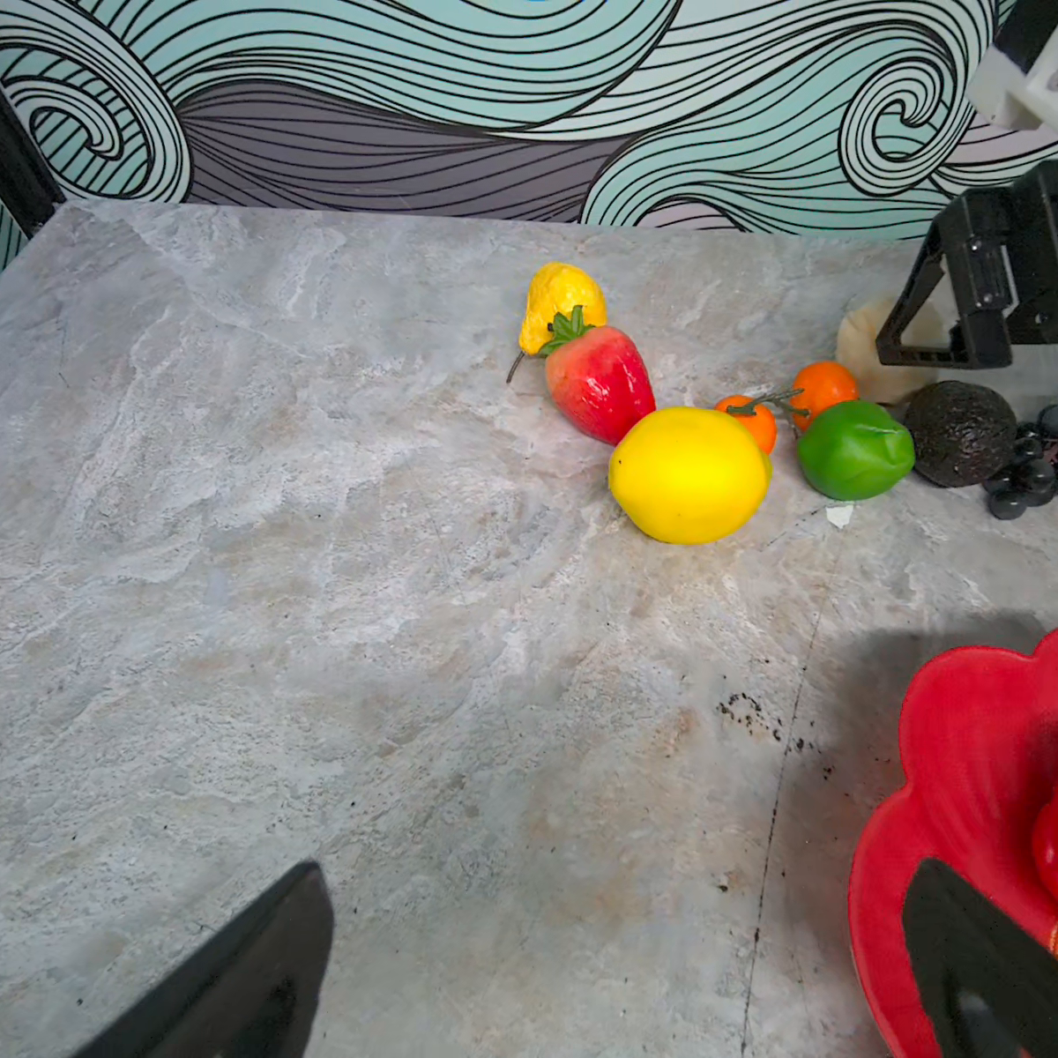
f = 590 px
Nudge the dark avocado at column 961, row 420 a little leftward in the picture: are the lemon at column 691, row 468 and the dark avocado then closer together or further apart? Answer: Closer together
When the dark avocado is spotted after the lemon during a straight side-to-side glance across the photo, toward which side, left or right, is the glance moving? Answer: Right
